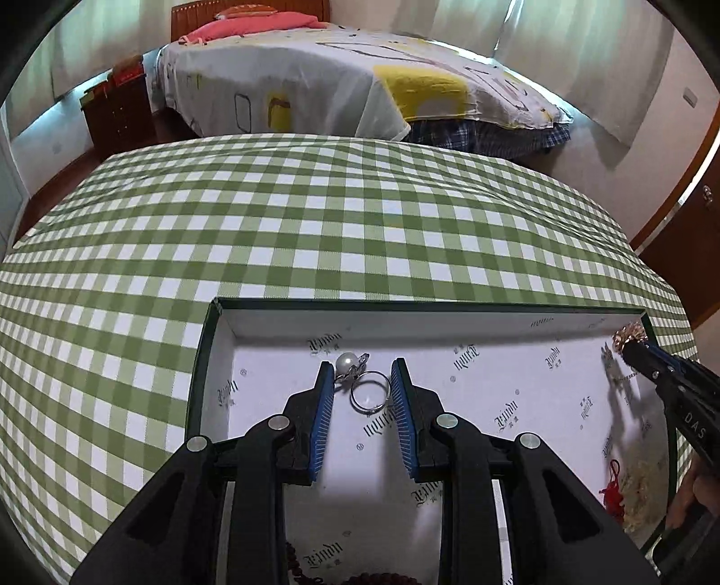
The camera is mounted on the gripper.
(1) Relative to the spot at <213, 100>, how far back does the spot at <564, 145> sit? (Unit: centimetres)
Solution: 47.9 cm
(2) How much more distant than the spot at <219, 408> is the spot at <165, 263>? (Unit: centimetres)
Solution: 4.8 cm
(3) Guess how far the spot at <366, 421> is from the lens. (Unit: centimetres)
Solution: 12.1 cm
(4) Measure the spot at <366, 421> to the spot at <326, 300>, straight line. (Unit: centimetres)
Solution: 5.9 cm
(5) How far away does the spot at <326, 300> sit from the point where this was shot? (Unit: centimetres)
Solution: 11.6 cm
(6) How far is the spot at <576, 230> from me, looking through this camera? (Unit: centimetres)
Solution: 28.9 cm
